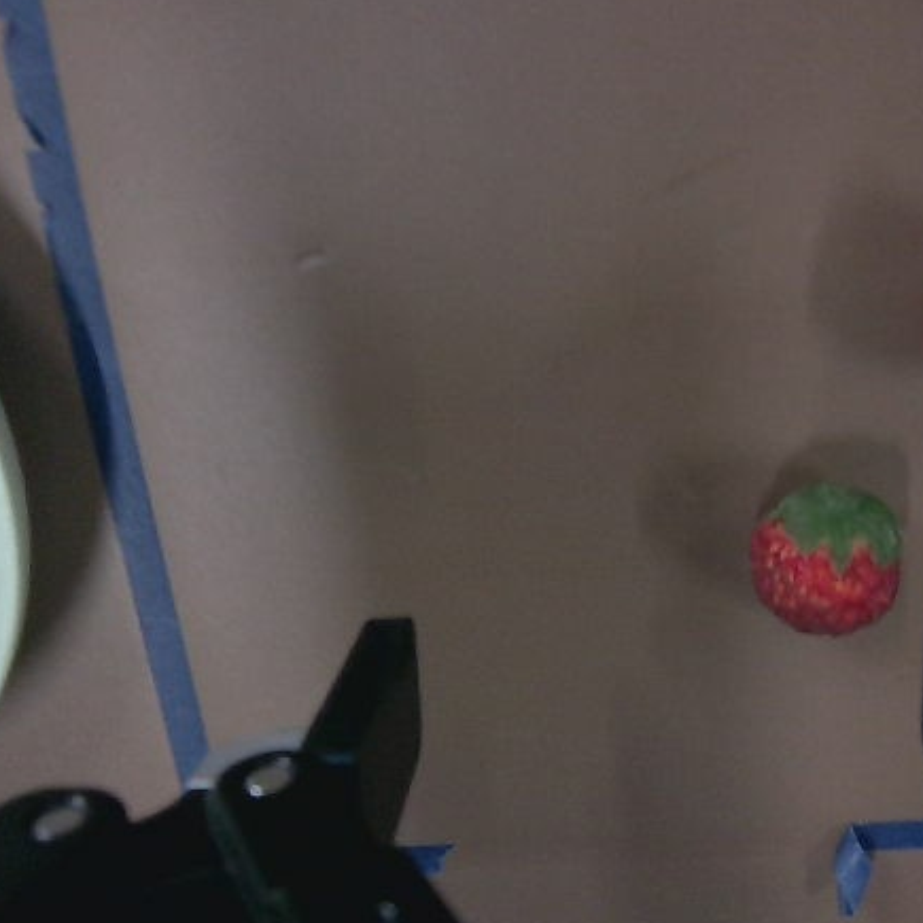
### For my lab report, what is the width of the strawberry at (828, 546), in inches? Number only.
1.2

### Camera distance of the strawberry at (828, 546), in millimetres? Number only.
201

